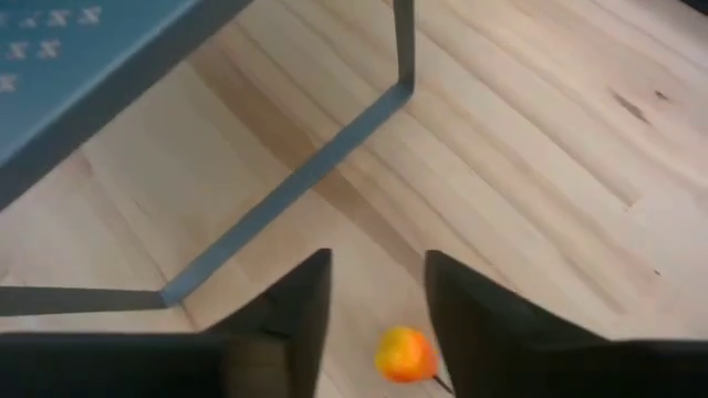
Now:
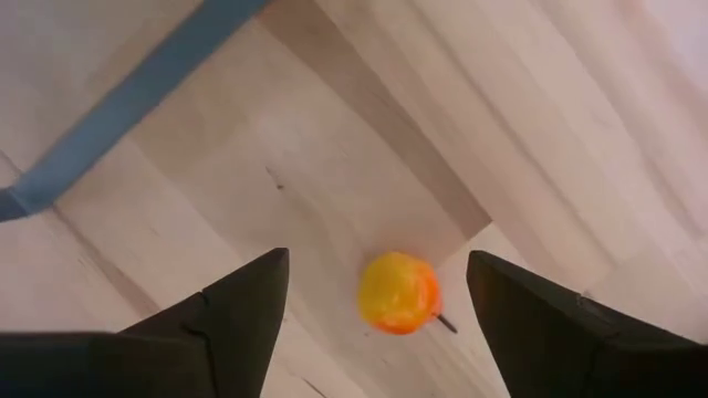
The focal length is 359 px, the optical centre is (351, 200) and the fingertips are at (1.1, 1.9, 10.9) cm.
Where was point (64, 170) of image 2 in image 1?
[193, 279]
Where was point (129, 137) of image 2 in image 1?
[233, 259]
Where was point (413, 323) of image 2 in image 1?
[410, 372]
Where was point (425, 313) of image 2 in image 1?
[420, 367]
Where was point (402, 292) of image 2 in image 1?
[401, 349]
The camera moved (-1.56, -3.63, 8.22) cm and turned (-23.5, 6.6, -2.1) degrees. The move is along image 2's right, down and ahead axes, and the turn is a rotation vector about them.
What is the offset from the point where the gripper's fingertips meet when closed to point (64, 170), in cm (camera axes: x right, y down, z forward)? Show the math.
Match in image 1: (193, 279)
Lens distortion: small
Corrected for the turn = (193, 279) rotated by (23.5, -6.6, 2.1) degrees = (141, 123)
Disparity in x = 141 − 64 = 77 px
Pixels from centre = 141 − 351 = -210 px
Depth = (focal length × move right − pixels from centre × move ahead) / disparity = (359 × (-1.56) − (-210) × 8.22) / 77 = (-560.04 − (-1726.2)) / 77 = 1166.16 / 77 = 15.1 cm
Right of the camera ≈ -12.2 cm
Down from the camera ≈ -1.3 cm
Offset = (right, down, depth) − fingertips = (-12.2, -1.3, 15.1) − (1.1, 1.9, 10.9) = (-13.3, -3.2, 4.2) cm
Between the fingers? no
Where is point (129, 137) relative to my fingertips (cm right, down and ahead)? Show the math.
Match in image 1: (233, 259)
Lens distortion: small
Corrected for the turn = (233, 259) rotated by (23.5, -6.6, 2.1) degrees = (182, 103)
Disparity in x = 182 − 129 = 53 px
Pixels from centre = 182 − 351 = -169 px
Depth = (focal length × move right − pixels from centre × move ahead) / disparity = (359 × (-1.56) − (-169) × 8.22) / 53 = (-560.04 − (-1389.18)) / 53 = 829.14 / 53 = 15.6 cm
Right of the camera = (x − centre x) × depth / focal length = (129 − 351) × 15.6 / 359 = -9.6 cm
Down from the camera = (y − centre y) × depth / focal length = (137 − 200) × 15.6 / 359 = -2.7 cm
Offset = (right, down, depth) − fingertips = (-9.6, -2.7, 15.6) − (1.1, 1.9, 10.9) = (-10.7, -4.6, 4.7) cm
Between the fingers? no
